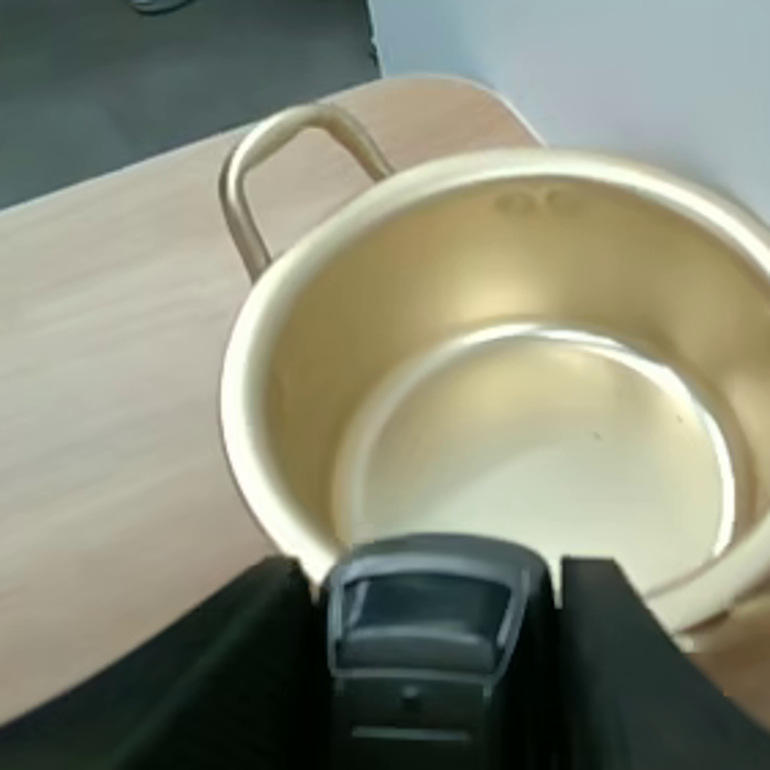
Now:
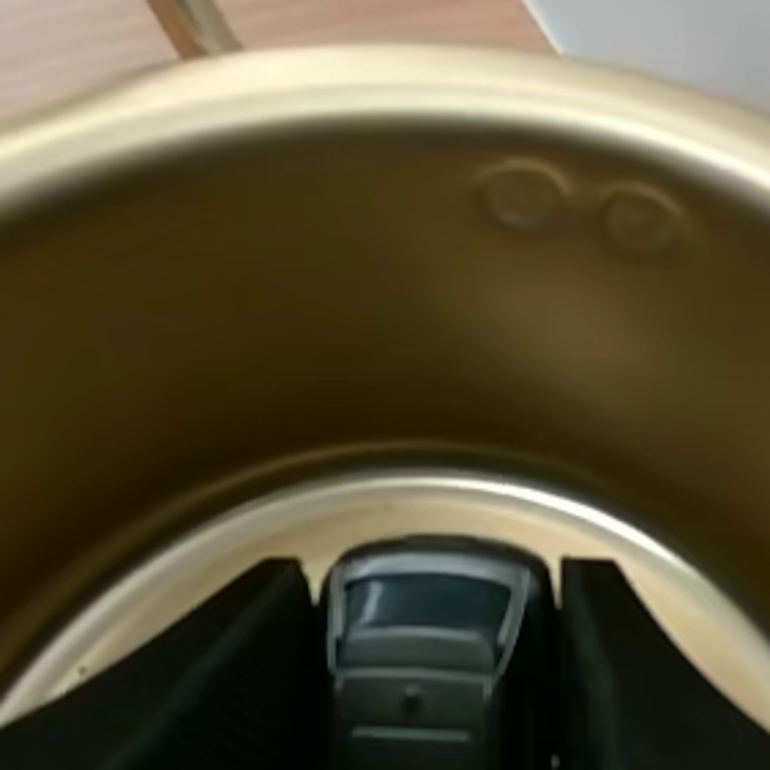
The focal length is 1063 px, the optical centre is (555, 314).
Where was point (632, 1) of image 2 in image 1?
[581, 127]
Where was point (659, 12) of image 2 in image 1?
[595, 132]
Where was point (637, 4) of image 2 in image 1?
[584, 128]
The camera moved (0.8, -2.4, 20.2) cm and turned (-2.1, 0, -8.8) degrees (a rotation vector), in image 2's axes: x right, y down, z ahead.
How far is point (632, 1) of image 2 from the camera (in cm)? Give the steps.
In image 1: (581, 127)
Lens distortion: small
Corrected for the turn = (581, 127) rotated by (2.1, 0, 8.8) degrees = (613, 93)
Disparity in y = 93 - 1 = 92 px
Pixels from centre = 93 - 314 = -221 px
Depth = (focal length * move down - pixels from centre * move ahead) / disparity = (1063 * (-2.4) - (-221) * 20.2) / 92 = (-2551.2 - (-4464.2)) / 92 = 1913 / 92 = 20.8 cm
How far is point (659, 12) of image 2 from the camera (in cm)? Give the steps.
In image 1: (595, 132)
Lens distortion: small
Corrected for the turn = (595, 132) rotated by (2.1, 0, 8.8) degrees = (626, 100)
Disparity in y = 100 - 12 = 88 px
Pixels from centre = 100 - 314 = -214 px
Depth = (focal length * move down - pixels from centre * move ahead) / disparity = (1063 * (-2.4) - (-214) * 20.2) / 88 = (-2551.2 - (-4322.8)) / 88 = 1771.6 / 88 = 20.1 cm
